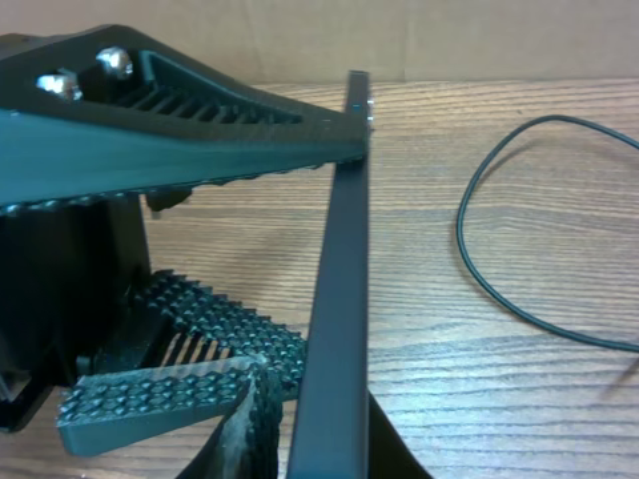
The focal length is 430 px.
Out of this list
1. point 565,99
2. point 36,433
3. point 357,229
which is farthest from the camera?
point 565,99

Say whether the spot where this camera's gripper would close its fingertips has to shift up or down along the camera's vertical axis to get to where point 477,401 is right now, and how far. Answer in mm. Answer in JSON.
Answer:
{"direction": "down", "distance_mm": 70}

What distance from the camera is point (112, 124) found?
7.7 cm

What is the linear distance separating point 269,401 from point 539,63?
434mm

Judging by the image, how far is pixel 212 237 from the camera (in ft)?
1.207

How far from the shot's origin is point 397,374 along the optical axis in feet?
0.960

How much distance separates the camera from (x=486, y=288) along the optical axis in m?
0.311

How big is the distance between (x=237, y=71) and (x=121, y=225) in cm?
34.8

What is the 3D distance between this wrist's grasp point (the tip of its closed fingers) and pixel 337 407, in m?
0.032

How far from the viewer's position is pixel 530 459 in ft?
0.848

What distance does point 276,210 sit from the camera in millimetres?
374

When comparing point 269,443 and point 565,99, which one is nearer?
point 269,443

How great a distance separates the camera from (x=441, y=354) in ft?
0.970

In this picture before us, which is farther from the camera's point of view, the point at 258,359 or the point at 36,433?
the point at 36,433

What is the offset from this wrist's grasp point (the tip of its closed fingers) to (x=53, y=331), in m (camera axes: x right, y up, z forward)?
(-0.073, 0.009, 0.024)

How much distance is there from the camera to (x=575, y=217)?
336 mm

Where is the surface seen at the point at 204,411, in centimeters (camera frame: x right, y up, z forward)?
(-3.4, -5.1, 12.8)

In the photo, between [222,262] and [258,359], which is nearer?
[258,359]

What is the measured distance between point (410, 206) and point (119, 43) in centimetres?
28.4

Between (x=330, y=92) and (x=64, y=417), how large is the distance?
38.7cm

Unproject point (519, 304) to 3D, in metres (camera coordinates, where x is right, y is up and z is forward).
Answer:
(0.142, -0.046, 0.307)

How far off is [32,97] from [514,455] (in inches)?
11.60

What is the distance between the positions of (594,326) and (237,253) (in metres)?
0.266

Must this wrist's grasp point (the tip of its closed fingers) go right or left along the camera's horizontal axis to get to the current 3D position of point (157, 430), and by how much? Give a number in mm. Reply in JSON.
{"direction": "left", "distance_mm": 47}

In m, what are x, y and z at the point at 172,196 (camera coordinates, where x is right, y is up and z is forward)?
(-0.064, 0.019, 0.187)

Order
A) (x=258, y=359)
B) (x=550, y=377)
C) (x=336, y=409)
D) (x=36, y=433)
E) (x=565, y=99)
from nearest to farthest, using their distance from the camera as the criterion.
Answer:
(x=336, y=409) < (x=258, y=359) < (x=550, y=377) < (x=36, y=433) < (x=565, y=99)

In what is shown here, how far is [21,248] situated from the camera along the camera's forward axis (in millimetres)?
101
